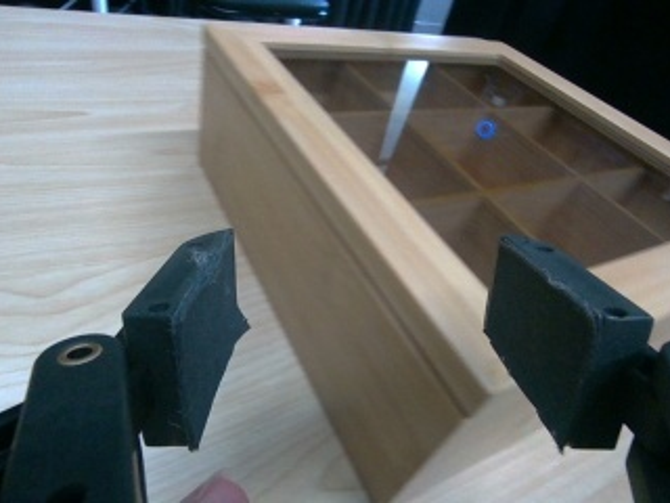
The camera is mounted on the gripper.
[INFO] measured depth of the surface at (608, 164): 254 millimeters
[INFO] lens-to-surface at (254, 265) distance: 232 millimeters
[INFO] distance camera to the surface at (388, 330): 140 millimeters
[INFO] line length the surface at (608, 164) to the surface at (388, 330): 191 millimeters
